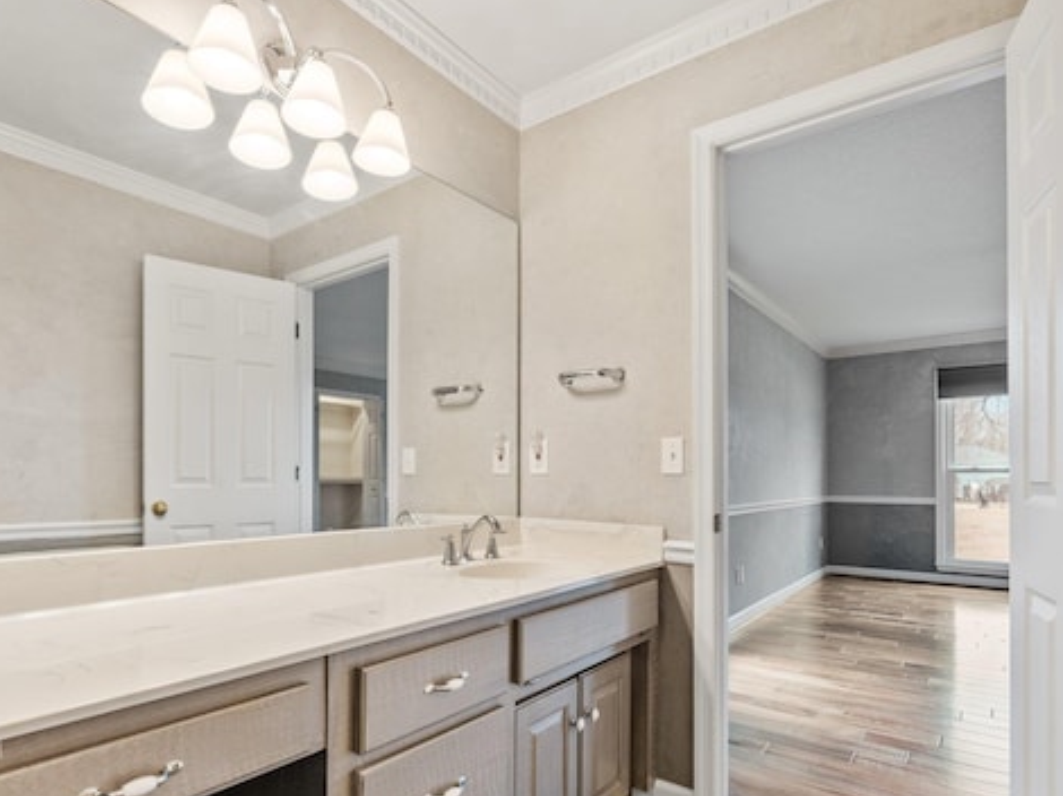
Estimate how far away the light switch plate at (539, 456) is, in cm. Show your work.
Edge pixels: (538, 432), (538, 475)
Physical size ≈ 16.0 cm
Size in pixels = 475 - 432 = 43 px
Focal length ≈ 650 px
Distance = focal length * physical size / size in pixels = 650 * 16.0 / 43 = 241.9 cm
